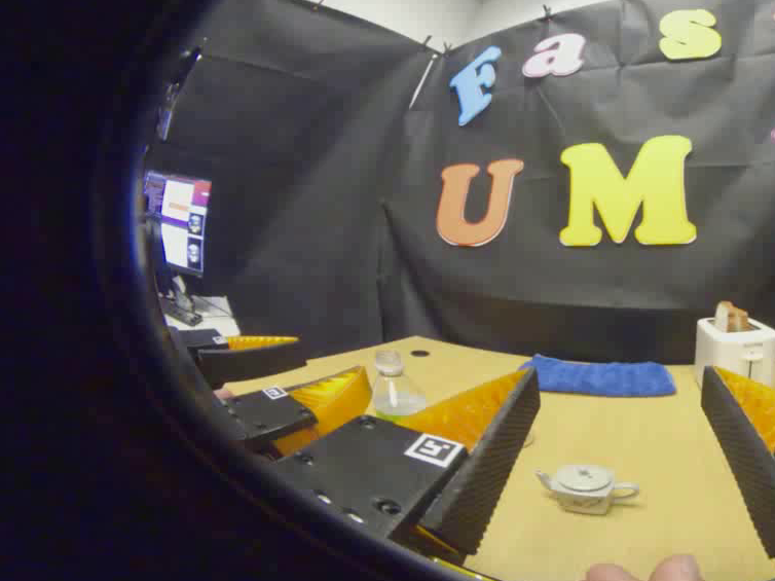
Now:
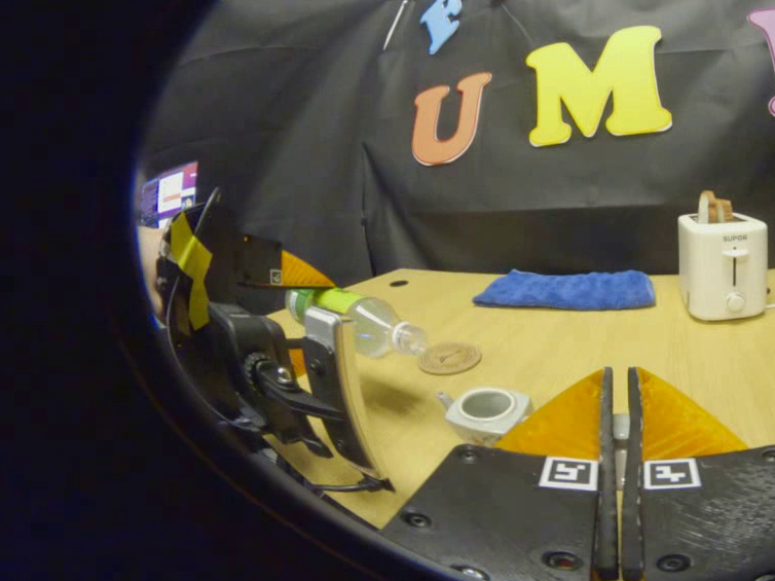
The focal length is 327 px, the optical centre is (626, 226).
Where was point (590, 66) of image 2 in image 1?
[623, 172]
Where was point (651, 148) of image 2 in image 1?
[674, 257]
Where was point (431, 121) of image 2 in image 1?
[458, 199]
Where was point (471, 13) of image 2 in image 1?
[504, 89]
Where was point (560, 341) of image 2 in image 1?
[602, 427]
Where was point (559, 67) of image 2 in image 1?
[593, 169]
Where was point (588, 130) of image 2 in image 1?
[618, 236]
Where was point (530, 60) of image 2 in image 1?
[565, 157]
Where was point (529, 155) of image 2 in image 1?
[558, 251]
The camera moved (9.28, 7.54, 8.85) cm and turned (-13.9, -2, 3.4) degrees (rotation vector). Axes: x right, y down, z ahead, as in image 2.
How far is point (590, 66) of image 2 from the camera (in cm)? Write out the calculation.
In image 1: (623, 172)
Lens distortion: too large to triangulate
Depth ~ 72.4 cm
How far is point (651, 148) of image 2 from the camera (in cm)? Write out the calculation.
In image 1: (674, 257)
Lens distortion: too large to triangulate
Depth ~ 70.2 cm
